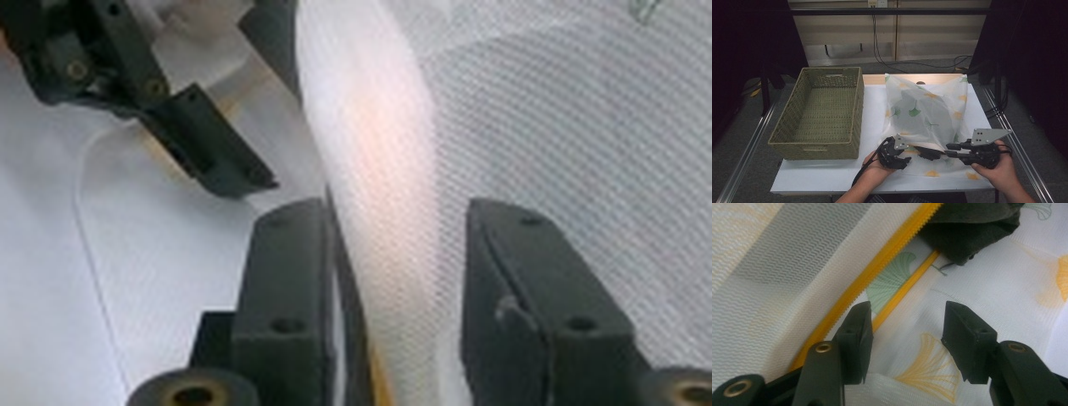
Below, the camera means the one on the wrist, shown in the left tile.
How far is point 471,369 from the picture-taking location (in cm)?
9.4

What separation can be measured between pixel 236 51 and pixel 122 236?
0.086m

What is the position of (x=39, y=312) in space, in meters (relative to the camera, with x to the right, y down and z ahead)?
(-0.091, 0.032, 0.233)

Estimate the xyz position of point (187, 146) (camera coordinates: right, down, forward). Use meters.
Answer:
(-0.049, -0.016, 0.238)

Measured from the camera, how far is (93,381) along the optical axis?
0.220m

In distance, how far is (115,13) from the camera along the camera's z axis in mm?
229

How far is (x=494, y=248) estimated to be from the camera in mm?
94

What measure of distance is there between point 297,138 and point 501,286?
0.192 metres

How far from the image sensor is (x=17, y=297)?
0.773 feet

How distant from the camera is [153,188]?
26.0cm

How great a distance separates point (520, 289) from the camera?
0.084 m

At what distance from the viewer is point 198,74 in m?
0.291

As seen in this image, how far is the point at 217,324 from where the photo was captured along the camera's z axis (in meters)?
0.092

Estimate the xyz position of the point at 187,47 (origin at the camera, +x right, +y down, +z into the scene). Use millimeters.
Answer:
(-62, -57, 300)
